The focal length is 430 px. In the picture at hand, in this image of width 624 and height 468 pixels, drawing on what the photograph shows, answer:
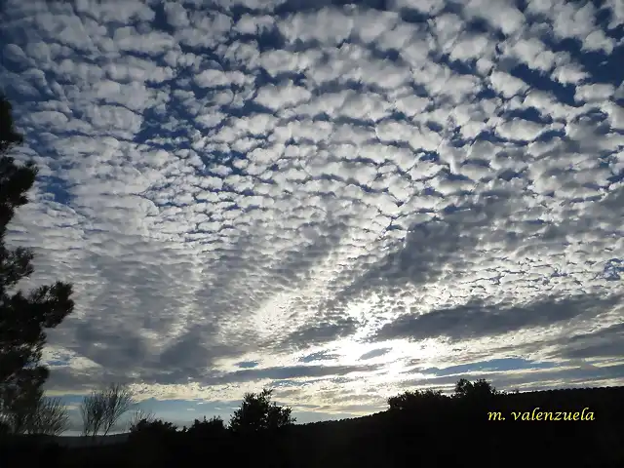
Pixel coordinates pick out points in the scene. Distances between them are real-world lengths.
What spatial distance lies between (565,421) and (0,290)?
28.7 metres

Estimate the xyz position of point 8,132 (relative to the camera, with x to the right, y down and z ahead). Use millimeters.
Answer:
(-15261, -5120, 21828)

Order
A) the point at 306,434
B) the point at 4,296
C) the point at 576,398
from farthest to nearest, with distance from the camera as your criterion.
the point at 306,434
the point at 576,398
the point at 4,296

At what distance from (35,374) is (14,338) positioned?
220cm

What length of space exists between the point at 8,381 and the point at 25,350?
156 cm

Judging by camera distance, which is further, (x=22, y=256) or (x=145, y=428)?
(x=145, y=428)

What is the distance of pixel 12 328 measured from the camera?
825 inches

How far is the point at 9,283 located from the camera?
68.5 ft

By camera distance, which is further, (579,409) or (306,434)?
(306,434)

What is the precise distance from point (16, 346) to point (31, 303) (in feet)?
7.11

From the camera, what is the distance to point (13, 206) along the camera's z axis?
21.4 meters

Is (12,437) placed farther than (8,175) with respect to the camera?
Yes

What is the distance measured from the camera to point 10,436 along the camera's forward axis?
2412 cm

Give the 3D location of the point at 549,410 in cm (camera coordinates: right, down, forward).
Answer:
(1274, 950, 2331)

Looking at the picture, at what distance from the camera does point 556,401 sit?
2431cm

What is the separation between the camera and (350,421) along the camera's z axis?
3186 centimetres

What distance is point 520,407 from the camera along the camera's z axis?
24.3m

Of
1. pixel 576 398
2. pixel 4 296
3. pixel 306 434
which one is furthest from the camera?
pixel 306 434

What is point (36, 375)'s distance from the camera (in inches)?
861

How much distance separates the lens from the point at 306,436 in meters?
28.6

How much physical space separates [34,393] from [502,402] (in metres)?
25.9

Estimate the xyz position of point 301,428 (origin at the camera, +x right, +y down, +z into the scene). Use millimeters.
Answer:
(-711, 13517, 30188)

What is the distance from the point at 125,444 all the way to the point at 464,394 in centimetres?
2386
